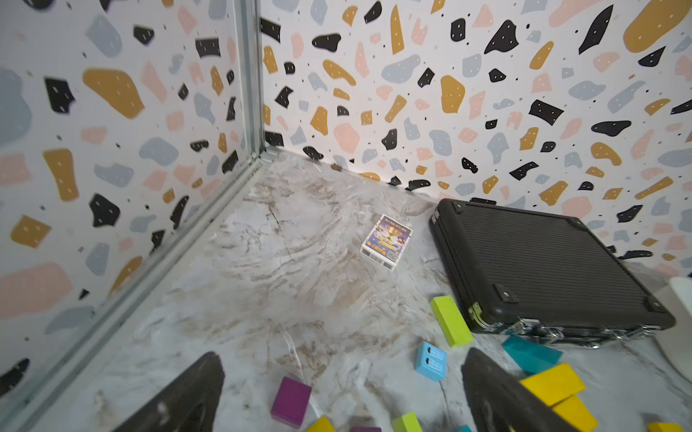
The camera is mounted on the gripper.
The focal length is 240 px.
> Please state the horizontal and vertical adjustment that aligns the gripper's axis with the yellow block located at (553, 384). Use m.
0.256 m right; 0.205 m down.
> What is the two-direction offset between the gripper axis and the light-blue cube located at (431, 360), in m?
0.103 m right; 0.168 m down.
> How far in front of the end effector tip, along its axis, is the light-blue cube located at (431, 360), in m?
0.120 m.
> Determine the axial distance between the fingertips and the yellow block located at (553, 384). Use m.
0.116 m.
